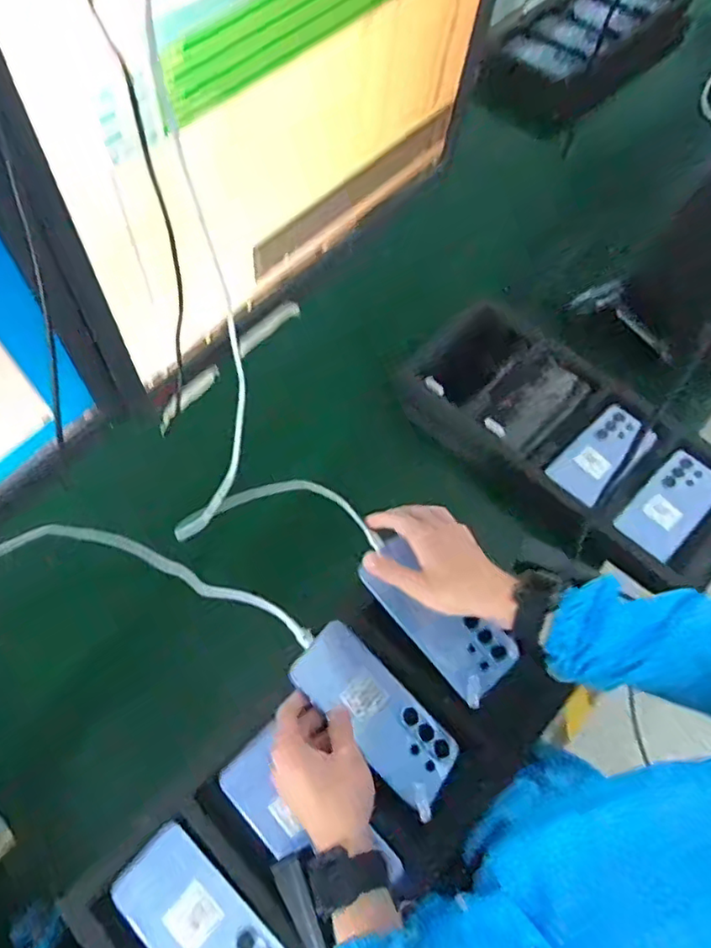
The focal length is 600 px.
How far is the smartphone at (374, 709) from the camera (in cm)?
55.4
